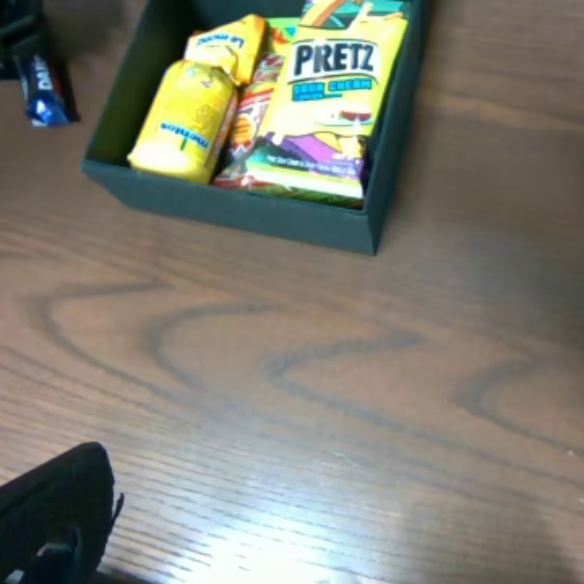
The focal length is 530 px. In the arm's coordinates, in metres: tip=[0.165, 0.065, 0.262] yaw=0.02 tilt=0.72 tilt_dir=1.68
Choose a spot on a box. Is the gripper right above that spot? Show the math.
Box: at (309, 221)
Going straight down, the gripper lands at: (393, 456)
Offset right in the picture ≈ -0.054 m
Offset up in the picture ≈ 0.151 m
Picture right, in the arm's axes = (cos(yaw), sin(yaw)) = (cos(0.02), sin(0.02)) = (1.000, 0.020)
Picture up, in the arm's axes = (-sin(yaw), cos(yaw)) = (-0.020, 1.000)
Move = offset right × picture right + offset up × picture up = -0.054 × (1.000, 0.020) + 0.151 × (-0.020, 1.000) = (-0.057, 0.150) m
Target = tip + move = (0.165, 0.065) + (-0.057, 0.150) = (0.108, 0.215) m
Distance to move = √((-0.057)² + 0.150²) = 0.160 m
Lined up (within 0.02 m)? 0.160 ≥ 0.02, so no
